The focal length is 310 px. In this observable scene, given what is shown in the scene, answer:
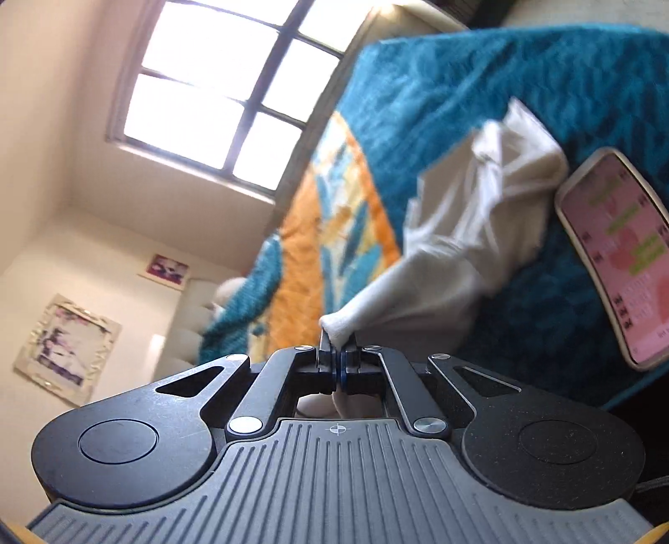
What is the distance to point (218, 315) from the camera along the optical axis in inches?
69.41

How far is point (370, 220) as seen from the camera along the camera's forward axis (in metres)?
0.670

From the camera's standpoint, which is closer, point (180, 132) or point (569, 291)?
point (569, 291)

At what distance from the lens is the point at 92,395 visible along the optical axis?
1387 mm

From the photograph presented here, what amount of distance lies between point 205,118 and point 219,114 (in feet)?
0.412

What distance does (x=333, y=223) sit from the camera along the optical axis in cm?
92.9

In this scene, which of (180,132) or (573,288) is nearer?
(573,288)

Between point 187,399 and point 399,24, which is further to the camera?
point 399,24

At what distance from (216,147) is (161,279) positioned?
3.942 feet

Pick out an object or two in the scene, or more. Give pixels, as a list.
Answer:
- smartphone [619, 255]
- soft cream-white cloth garment [473, 234]

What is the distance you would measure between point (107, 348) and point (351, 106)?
7.105ft

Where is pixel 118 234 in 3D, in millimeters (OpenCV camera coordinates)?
(-2130, -280, 2417)

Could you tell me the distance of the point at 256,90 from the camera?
2020 millimetres

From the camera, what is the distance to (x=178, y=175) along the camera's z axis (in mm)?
2258

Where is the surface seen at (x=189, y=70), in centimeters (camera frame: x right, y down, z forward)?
(-117.8, -148.5, 185.1)

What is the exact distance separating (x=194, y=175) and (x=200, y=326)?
122.0 centimetres

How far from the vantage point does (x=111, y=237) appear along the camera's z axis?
235.8 centimetres

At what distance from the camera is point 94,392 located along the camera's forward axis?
1.405 m
